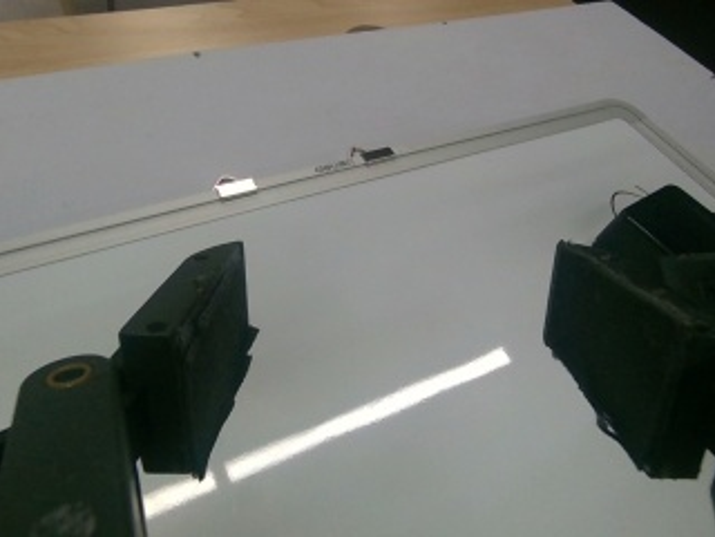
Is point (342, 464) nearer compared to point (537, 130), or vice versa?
point (342, 464)

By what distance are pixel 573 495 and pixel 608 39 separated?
398mm

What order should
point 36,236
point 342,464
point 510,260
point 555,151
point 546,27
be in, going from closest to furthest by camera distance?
1. point 342,464
2. point 36,236
3. point 510,260
4. point 555,151
5. point 546,27

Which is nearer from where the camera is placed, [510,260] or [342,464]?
[342,464]

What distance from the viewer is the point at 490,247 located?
0.245 m

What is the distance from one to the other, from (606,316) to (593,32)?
0.430 meters

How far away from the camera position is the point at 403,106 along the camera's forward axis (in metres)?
0.315

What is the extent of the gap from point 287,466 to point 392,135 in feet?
0.659

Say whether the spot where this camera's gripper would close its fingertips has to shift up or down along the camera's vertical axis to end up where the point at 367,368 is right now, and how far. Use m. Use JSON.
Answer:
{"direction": "down", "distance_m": 0.038}

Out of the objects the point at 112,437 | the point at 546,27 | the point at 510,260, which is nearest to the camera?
the point at 112,437

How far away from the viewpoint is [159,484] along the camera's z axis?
0.530 ft

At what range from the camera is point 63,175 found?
9.39 inches

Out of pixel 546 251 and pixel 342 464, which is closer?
pixel 342 464

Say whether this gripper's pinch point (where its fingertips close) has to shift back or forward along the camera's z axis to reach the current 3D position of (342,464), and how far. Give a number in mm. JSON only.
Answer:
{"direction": "forward", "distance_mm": 63}

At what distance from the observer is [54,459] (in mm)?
53

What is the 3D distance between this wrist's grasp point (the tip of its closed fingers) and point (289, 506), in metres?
0.100

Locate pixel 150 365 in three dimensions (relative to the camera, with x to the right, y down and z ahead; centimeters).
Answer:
(-3.0, 1.4, 6.9)

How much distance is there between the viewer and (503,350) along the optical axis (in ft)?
0.696

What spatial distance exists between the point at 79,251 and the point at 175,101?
0.395 feet

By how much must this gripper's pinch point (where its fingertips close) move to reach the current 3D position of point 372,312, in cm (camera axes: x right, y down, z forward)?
(-0.2, 1.7, 10.1)

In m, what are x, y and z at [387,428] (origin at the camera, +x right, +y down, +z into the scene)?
(0.011, 0.061, 0.185)

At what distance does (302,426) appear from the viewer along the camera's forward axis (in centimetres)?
18.0

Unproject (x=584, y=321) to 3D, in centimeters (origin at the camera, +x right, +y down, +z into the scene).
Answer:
(4.4, 1.0, 9.4)

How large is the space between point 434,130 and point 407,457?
202 millimetres

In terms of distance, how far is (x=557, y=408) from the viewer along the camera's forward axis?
0.655 ft

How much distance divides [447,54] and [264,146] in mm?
176

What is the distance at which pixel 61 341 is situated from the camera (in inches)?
7.26
